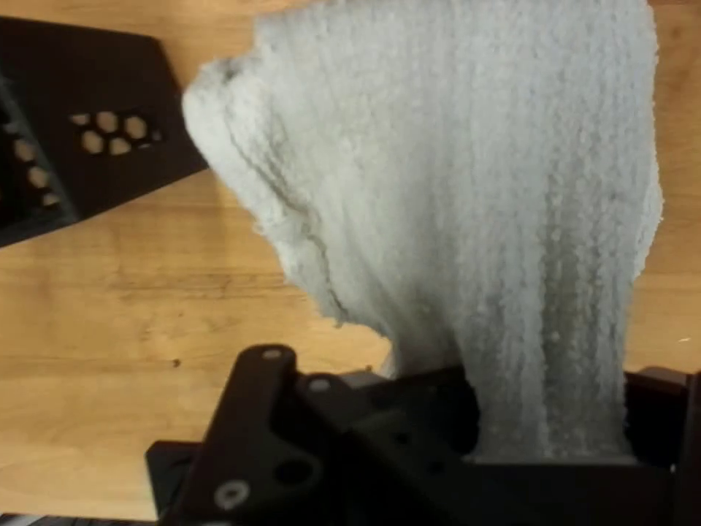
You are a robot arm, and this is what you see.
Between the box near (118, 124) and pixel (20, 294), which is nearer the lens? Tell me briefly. The box near (118, 124) is closer to the camera.
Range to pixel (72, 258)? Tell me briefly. Its depth is about 38.1cm.
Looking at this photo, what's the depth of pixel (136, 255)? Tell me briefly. It's 37.3cm away.
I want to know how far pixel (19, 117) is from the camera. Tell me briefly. 22.4cm from the camera.
